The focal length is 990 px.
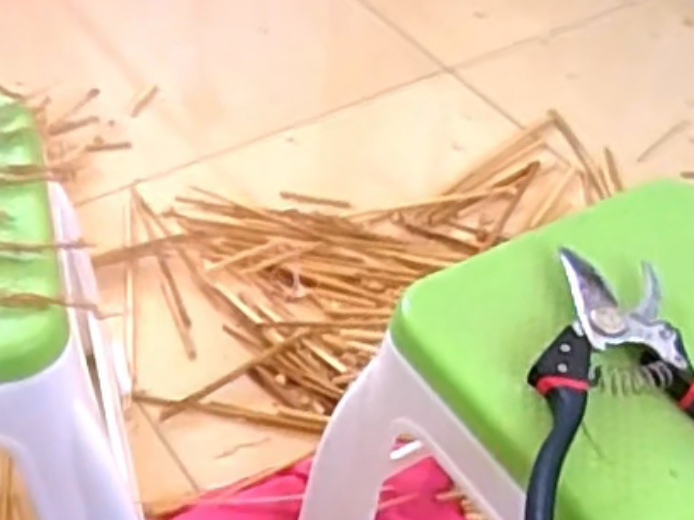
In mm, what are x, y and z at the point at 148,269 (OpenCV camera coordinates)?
(-204, 10, 1014)

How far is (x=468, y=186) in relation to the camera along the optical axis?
1.124 m

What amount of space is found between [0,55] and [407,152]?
2.159 feet

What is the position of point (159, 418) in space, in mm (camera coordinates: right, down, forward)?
(-169, 143, 880)

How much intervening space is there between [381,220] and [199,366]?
27.8 cm

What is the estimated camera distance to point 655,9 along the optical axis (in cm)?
149.4

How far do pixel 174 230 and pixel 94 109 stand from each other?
0.239 meters

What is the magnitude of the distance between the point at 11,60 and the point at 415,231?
0.721 meters

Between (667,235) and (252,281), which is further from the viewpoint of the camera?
(252,281)

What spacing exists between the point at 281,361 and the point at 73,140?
0.425 metres

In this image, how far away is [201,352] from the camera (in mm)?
936

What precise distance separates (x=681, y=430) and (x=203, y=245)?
624 mm

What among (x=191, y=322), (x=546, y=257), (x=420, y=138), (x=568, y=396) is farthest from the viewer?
(x=420, y=138)

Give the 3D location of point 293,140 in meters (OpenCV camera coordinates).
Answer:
(-0.064, -0.141, 1.172)

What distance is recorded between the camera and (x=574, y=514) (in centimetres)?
46.8

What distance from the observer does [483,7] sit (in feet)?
4.678

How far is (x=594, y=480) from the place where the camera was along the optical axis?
47.9cm

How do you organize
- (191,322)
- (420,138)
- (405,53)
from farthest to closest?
(405,53), (420,138), (191,322)

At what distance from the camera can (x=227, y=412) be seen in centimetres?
88.8

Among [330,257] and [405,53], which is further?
[405,53]

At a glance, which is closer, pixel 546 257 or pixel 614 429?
pixel 614 429

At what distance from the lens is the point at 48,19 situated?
1406 millimetres

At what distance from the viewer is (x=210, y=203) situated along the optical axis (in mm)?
1080
